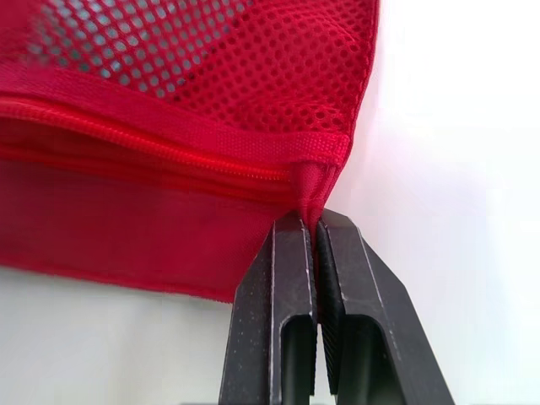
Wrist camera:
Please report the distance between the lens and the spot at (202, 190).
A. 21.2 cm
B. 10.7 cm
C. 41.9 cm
B.
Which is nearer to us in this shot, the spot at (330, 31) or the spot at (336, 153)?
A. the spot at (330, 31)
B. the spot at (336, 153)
B.
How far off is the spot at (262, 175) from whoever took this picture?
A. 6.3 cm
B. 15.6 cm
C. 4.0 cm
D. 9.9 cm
D.
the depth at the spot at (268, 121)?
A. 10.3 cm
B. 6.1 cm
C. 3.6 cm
A.
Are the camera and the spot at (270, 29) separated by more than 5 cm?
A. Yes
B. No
A.
